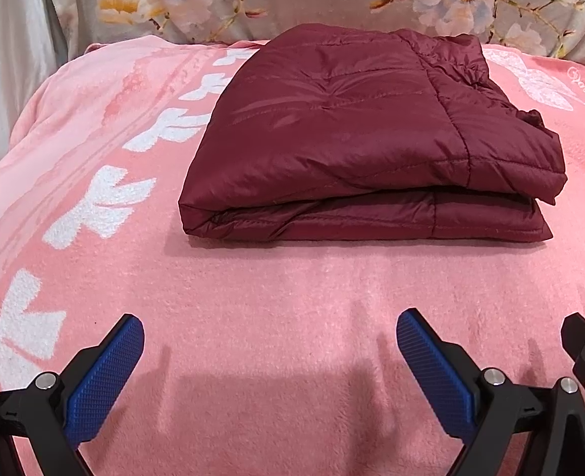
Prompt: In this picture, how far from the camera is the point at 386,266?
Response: The camera is 17 centimetres from the point at 386,266.

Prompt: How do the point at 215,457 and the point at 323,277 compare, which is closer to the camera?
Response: The point at 215,457 is closer to the camera.

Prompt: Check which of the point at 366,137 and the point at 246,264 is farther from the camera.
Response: I think the point at 246,264.

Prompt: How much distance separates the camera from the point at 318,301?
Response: 16 centimetres, roughly.

